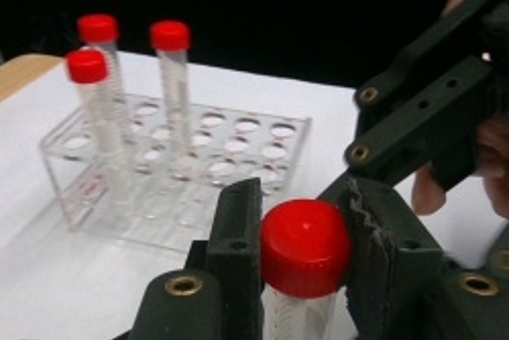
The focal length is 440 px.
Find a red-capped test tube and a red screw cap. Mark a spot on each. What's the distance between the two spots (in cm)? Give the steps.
Red-capped test tube: pixel (167, 33), depth ~ 26.0 cm
Red screw cap: pixel (302, 231), depth ~ 8.4 cm
Gap across the image ~ 12.3 cm
Depth gap = 26.0 - 8.4 = 17.6 cm
Straight-line distance = sqrt(gap across the image**2 + depth gap**2) = sqrt(12.3**2 + 17.6**2) = 21.5 cm
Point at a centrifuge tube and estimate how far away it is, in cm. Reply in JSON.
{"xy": [84, 62], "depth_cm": 22.8}
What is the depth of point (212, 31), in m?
1.079
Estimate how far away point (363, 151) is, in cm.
14.3
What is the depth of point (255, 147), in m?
0.274
